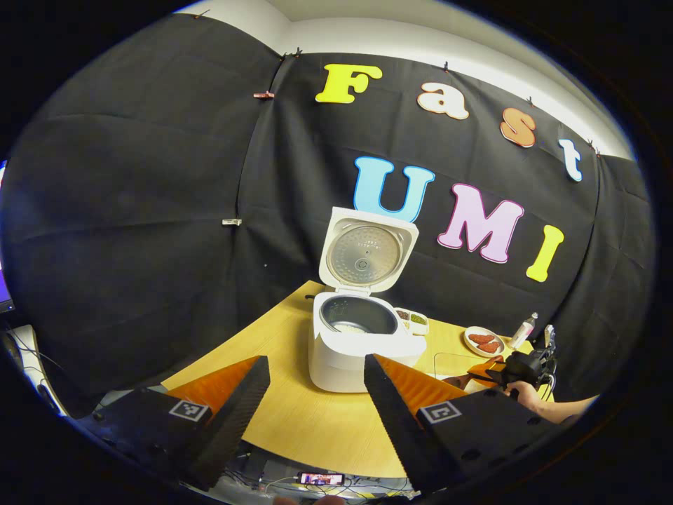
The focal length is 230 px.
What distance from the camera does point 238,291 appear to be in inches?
39.91

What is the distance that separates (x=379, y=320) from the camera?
598mm

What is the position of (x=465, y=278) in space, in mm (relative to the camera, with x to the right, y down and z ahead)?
(568, 126, 863)

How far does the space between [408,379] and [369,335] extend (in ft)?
1.05

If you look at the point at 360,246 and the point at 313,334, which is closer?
the point at 313,334

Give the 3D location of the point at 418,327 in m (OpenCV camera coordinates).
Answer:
(0.321, 0.322, 0.772)

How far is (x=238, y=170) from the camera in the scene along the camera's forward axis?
2.851ft

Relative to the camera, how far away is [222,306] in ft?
3.17

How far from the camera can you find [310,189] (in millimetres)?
933

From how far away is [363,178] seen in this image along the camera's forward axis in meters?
0.88

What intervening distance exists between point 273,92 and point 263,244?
899 mm

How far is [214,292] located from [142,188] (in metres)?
0.62

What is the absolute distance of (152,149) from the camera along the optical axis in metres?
0.45

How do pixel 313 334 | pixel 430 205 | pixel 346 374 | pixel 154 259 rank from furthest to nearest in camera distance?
pixel 430 205
pixel 154 259
pixel 313 334
pixel 346 374

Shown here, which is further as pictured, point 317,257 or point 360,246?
point 317,257

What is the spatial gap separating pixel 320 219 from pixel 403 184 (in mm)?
396

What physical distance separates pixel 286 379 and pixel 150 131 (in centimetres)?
89.8

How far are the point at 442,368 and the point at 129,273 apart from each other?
1055mm

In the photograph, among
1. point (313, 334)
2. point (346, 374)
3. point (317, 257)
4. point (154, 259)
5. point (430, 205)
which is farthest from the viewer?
point (317, 257)

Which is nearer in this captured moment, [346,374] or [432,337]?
[346,374]

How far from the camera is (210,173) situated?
2.392 ft

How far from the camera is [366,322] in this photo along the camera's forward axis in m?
0.62

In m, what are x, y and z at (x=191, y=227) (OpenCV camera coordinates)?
(-0.545, -0.111, 0.713)
